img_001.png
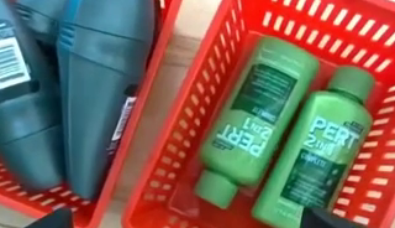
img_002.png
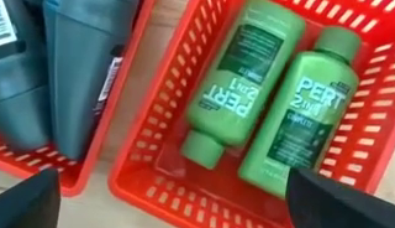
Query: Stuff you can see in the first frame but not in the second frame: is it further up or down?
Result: up
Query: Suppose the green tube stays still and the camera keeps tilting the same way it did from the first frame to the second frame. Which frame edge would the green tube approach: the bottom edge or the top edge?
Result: the top edge
